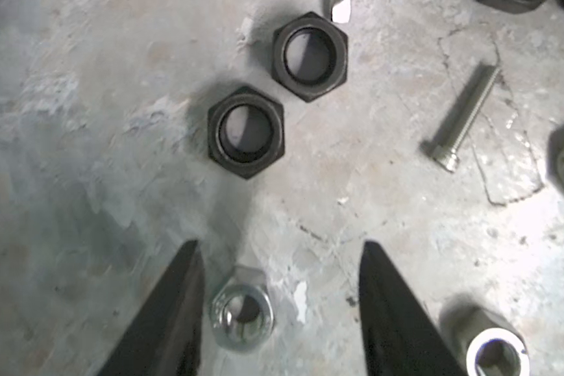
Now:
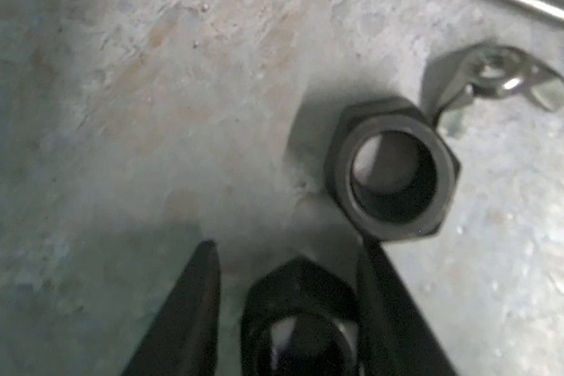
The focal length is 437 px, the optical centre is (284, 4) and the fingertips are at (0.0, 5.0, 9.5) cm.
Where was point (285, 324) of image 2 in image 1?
[234, 112]
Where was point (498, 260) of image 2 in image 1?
[367, 86]
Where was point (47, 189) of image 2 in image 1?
[63, 43]
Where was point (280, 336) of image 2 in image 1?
[232, 122]
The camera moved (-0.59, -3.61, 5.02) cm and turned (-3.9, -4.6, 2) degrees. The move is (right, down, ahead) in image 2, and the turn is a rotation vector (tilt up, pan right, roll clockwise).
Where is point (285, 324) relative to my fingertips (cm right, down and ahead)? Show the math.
Same point in image 1: (234, 112)
Lens distortion: small
Corrected for the turn = (234, 112) rotated by (3.9, 4.6, -2) degrees = (273, 81)
Shift in y = 81 − 324 = -243 px
Pixels from centre = 81 − 4 = 77 px
Depth = (focal length × move down − pixels from centre × move ahead) ÷ shift = (437 × (-3.61) − 77 × 5.02) ÷ (-243) = (-1577.57 − 386.54) ÷ (-243) = -1964.11 ÷ (-243) = 8.1 cm
Right of the camera ≈ 0.0 cm
Down from the camera ≈ 5.6 cm
From the fingertips = (right, down, depth) − fingertips = (0.0, 5.6, 8.1) − (0.0, 5.0, 9.5) = (0.0, 0.6, -1.4) cm
Between the fingers? yes
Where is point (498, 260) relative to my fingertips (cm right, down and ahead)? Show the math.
Same point in image 1: (367, 86)
Lens distortion: small
Corrected for the turn = (367, 86) rotated by (3.9, 4.6, -2) degrees = (405, 53)
Shift in y = 53 − 260 = -207 px
Pixels from centre = 53 − 4 = 49 px
Depth = (focal length × move down − pixels from centre × move ahead) ÷ shift = (437 × (-3.61) − 49 × 5.02) ÷ (-207) = (-1577.57 − 245.98) ÷ (-207) = -1823.55 ÷ (-207) = 8.8 cm
Right of the camera ≈ 4.4 cm
Down from the camera ≈ 4.9 cm
From the fingertips = (right, down, depth) − fingertips = (4.4, 4.9, 8.8) − (0.0, 5.0, 9.5) = (4.4, -0.1, -0.7) cm
Between the fingers? maybe
